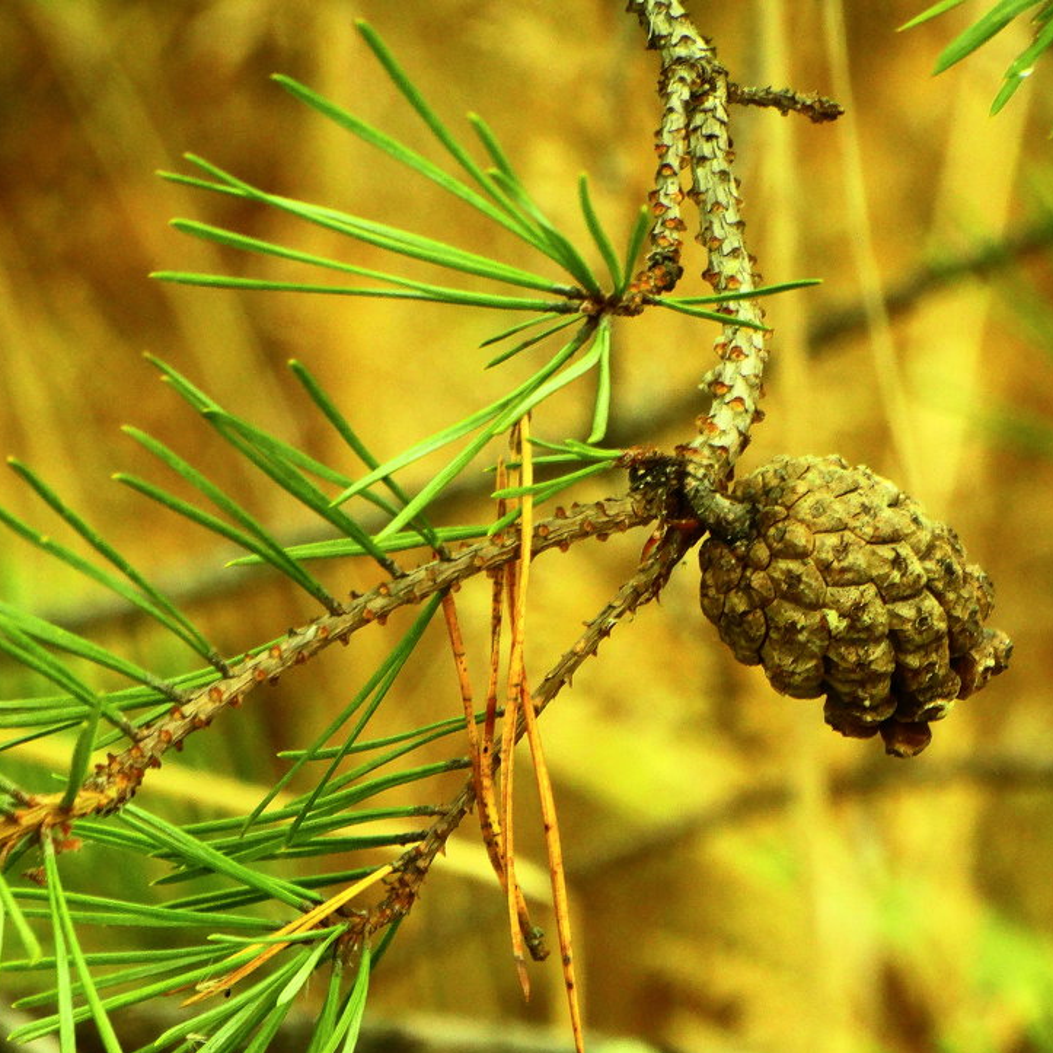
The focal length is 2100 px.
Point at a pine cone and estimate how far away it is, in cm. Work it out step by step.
Pixel: (851, 599)
Edges: (728, 494), (969, 695)
Span in the image = √((969 - 728)² + (695 - 494)²) = 314 px
Actual span ≈ 4.0 cm
Distance = focal length · actual span / span in the image = 2100 · 4.0 / 314 = 26.8 cm
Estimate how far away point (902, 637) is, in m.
0.267
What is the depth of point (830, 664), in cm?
26.8
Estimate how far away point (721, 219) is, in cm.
26.7
